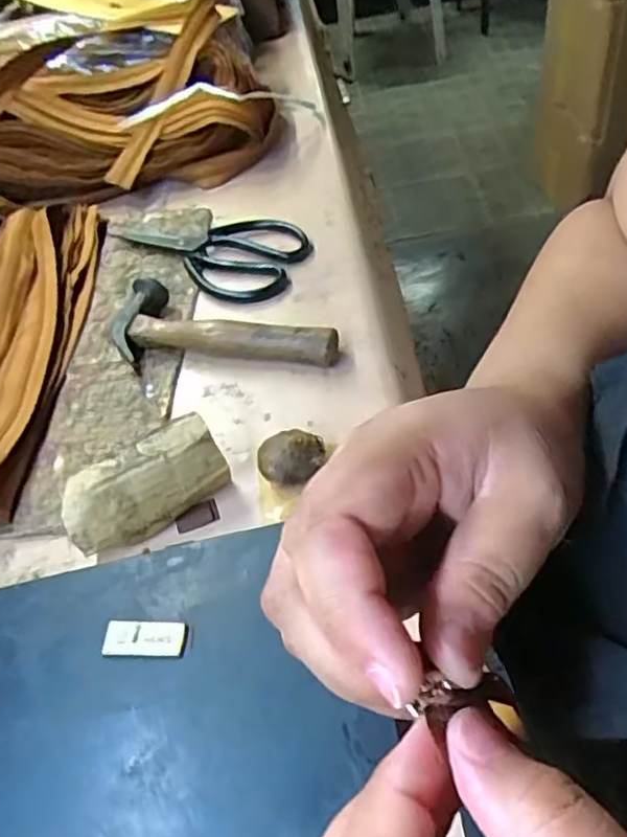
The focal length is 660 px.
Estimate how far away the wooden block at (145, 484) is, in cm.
45.6
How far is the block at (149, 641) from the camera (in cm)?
39.4
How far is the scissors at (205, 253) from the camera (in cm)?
65.3
